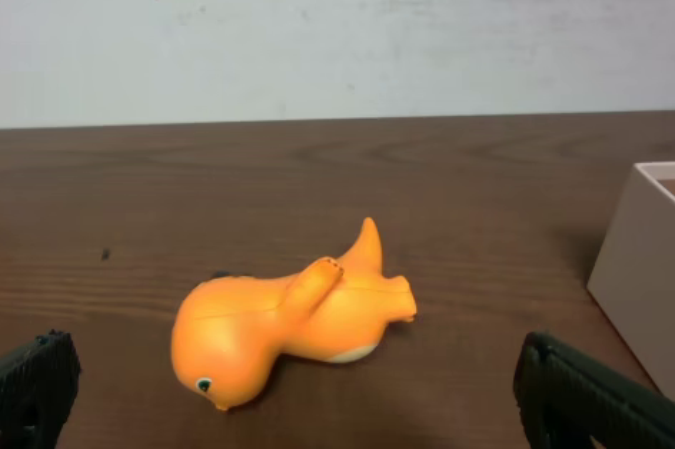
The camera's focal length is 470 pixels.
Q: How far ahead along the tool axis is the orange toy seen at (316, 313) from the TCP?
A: Estimated 12.6 centimeters.
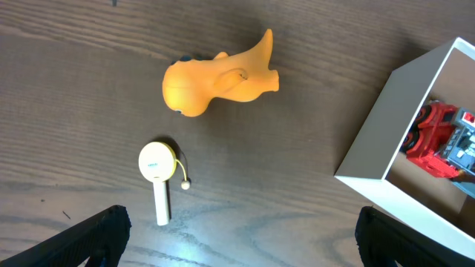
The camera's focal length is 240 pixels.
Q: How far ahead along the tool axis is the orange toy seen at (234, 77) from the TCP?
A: Estimated 18.8 centimeters.
